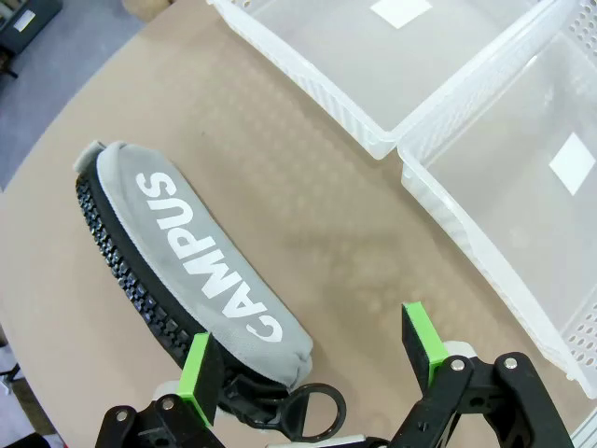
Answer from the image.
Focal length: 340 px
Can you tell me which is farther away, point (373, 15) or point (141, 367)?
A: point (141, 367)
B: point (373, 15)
B

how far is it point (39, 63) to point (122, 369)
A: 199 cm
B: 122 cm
A

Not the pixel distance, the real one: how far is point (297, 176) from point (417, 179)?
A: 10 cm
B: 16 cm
A

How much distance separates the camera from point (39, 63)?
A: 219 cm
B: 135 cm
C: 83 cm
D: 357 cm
B

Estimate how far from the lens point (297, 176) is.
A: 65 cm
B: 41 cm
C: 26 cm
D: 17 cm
C

